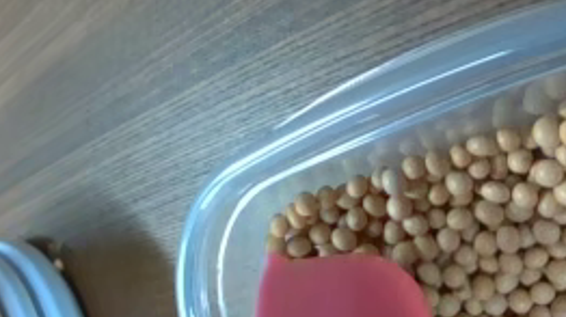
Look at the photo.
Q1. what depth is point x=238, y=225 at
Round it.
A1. 0.19 metres

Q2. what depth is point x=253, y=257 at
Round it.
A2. 0.19 metres

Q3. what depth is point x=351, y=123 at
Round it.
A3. 0.16 metres

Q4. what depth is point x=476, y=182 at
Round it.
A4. 0.18 metres

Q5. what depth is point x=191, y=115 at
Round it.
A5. 0.30 metres

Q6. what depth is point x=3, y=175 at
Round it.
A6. 0.43 metres

